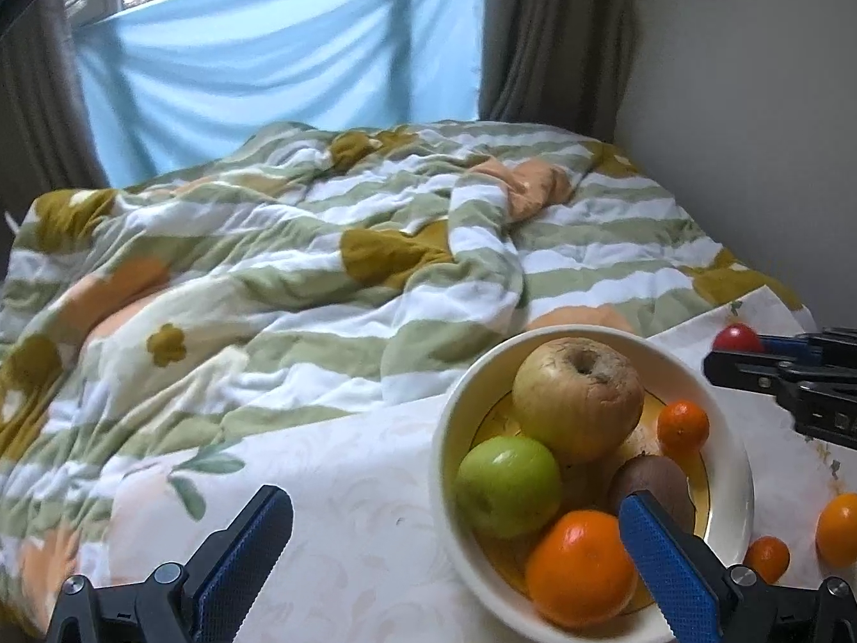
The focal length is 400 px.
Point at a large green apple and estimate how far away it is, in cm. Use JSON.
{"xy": [508, 488], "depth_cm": 17.0}
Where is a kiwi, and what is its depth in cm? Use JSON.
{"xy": [653, 473], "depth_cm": 17.8}
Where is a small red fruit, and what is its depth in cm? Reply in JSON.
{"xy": [735, 337], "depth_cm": 16.6}
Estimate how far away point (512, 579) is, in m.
0.181
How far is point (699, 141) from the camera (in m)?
0.768
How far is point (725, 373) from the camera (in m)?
0.163
